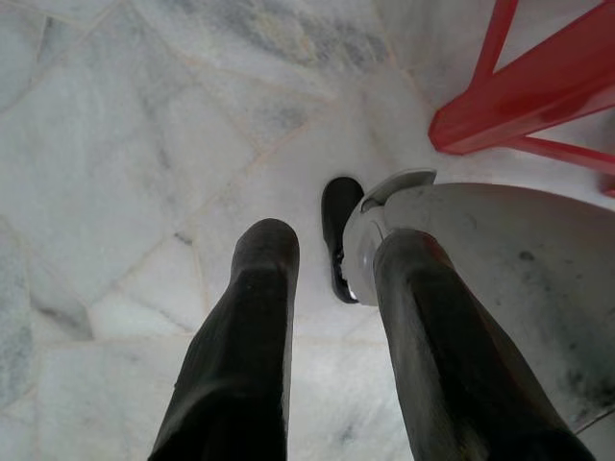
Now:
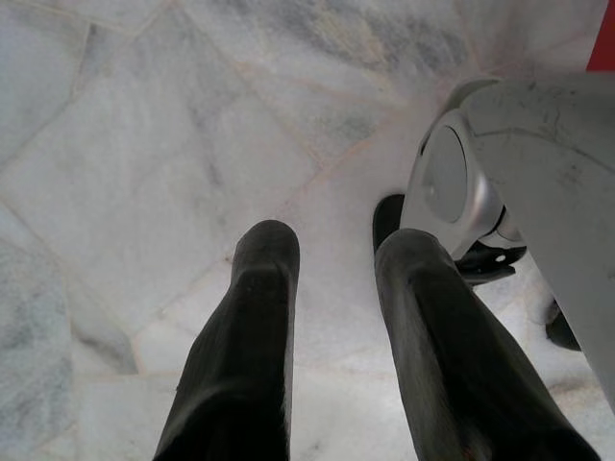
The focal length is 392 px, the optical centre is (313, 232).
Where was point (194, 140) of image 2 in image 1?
[145, 127]
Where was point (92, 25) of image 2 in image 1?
[49, 18]
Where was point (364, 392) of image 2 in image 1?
[300, 354]
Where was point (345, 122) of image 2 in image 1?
[281, 112]
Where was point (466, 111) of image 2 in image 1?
moved
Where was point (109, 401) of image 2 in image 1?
[66, 367]
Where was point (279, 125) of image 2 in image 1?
[222, 114]
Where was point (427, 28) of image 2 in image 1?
[353, 30]
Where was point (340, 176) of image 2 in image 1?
[277, 160]
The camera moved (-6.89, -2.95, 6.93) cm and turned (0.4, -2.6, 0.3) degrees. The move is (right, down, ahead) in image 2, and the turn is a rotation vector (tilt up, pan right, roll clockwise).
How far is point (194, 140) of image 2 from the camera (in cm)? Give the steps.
In image 1: (145, 127)
Lens distortion: small
With the camera's turn undone = (145, 127) rotated by (-0.4, 2.6, -0.3) degrees = (165, 133)
Shift in x = 165 - 194 = -29 px
Pixels from centre = 165 - 313 = -148 px
Depth = (focal length × move right - pixels from centre × move ahead) / shift = (392 × (-6.89) - (-148) × 6.93) / (-29) = (-2700.88 - (-1025.64)) / (-29) = -1675.24 / (-29) = 57.8 cm
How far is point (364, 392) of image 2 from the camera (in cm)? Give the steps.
In image 1: (300, 354)
Lens distortion: small
With the camera's turn undone = (300, 354) rotated by (-0.4, 2.6, -0.3) degrees = (318, 357)
Shift in x = 318 - 364 = -46 px
Pixels from centre = 318 - 313 = 5 px
Depth = (focal length × move right - pixels from centre × move ahead) / shift = (392 × (-6.89) - 5 × 6.93) / (-46) = (-2700.88 - 34.65) / (-46) = -2735.53 / (-46) = 59.5 cm
